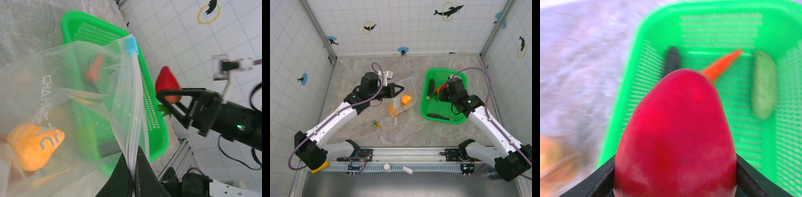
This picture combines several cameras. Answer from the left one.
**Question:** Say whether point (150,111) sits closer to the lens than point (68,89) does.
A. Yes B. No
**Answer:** B

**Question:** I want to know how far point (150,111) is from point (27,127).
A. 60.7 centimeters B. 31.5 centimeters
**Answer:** B

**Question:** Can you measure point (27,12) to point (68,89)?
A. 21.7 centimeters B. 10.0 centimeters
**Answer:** A

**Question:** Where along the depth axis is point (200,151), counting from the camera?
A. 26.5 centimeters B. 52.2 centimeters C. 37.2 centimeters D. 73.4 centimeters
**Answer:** D

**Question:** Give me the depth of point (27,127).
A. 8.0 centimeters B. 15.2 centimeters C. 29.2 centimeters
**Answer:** C

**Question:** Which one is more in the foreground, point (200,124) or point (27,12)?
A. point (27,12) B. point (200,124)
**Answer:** B

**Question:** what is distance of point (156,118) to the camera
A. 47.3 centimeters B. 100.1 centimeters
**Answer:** A

